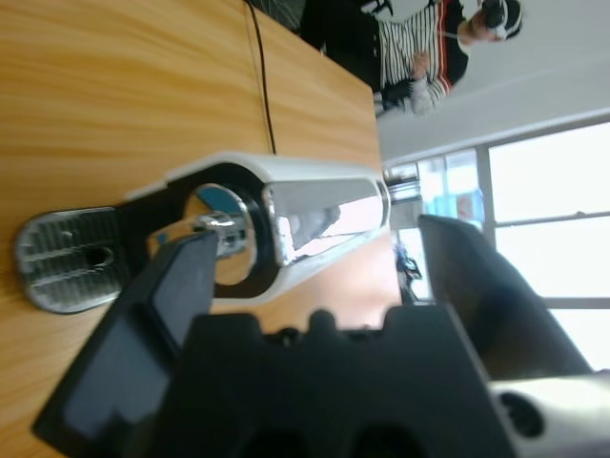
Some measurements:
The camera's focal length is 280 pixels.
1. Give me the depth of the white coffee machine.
Maybe 166mm.
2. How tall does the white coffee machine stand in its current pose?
It's 220mm tall.
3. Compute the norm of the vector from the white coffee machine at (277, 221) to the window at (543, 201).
2429mm or so.
